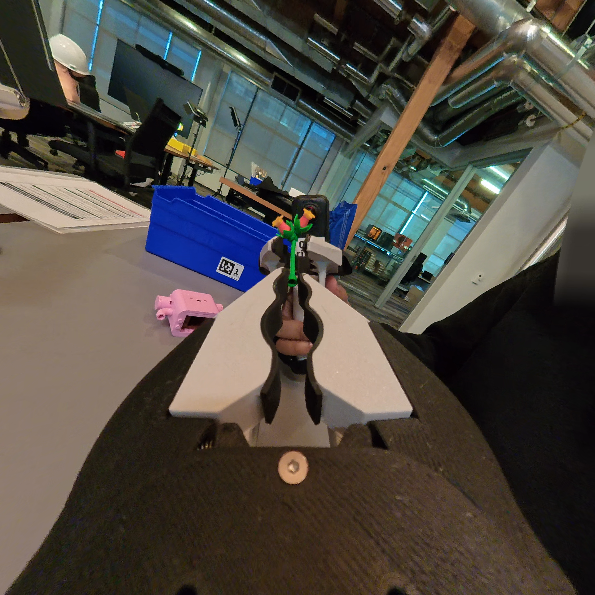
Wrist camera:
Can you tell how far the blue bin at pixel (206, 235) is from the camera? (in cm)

It's roughly 39.5 centimeters from the lens.

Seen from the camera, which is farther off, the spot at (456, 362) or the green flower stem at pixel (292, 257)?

The farther one is the spot at (456, 362).

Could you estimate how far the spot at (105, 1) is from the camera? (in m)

I'd say 4.799 meters.

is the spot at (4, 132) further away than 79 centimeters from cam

yep

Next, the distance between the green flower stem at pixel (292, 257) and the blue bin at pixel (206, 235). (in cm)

That's roughly 29.1 centimeters.

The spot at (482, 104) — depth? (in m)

Somewhere near 2.839 meters.

